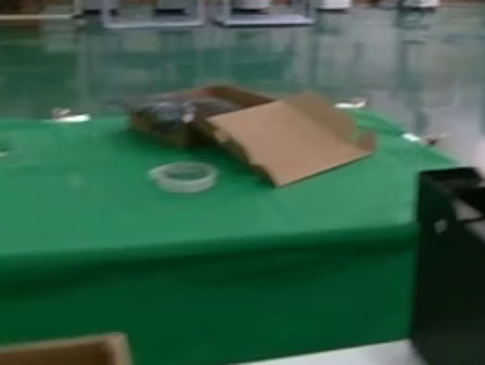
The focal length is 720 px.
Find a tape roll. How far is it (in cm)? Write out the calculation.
Position in the image: (182, 176)
Edges: (149, 177), (218, 177)
Size in pixels = 218 - 149 = 69 px
Actual size ≈ 10.3 cm
Distance from the camera = focal length · actual size / size in pixels = 720 · 10.3 / 69 = 107.5 cm
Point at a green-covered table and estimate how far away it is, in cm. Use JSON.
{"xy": [15, 221], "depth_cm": 91.0}
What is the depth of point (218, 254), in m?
0.876
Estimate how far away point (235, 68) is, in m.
5.072
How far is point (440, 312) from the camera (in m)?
0.576
